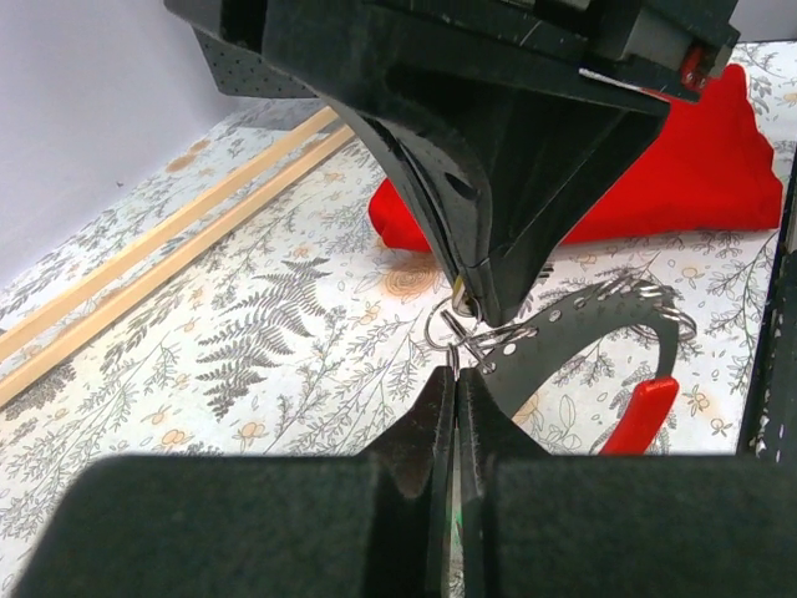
Sideways distance, fingertips to the cloth located at (686,161) in millimeters? Format: JSON Count right as positive. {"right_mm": 144}
distance from camera to the cloth located at (686,161) in millimeters? Format: JSON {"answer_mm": 347}
